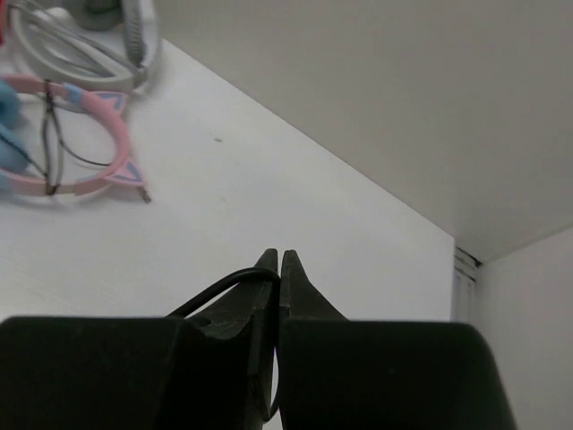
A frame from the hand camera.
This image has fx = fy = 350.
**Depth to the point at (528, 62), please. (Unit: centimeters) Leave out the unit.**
48.0

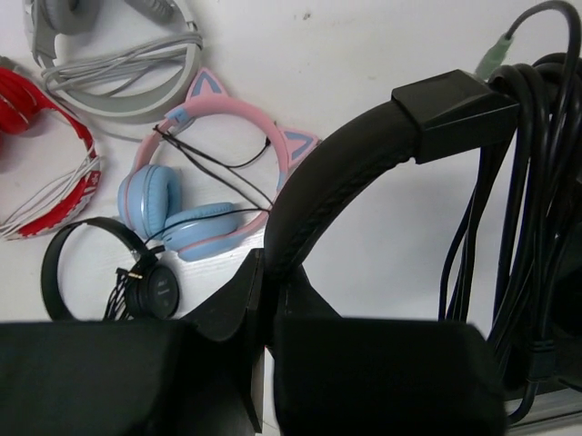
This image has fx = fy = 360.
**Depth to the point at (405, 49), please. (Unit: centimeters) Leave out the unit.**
46.8

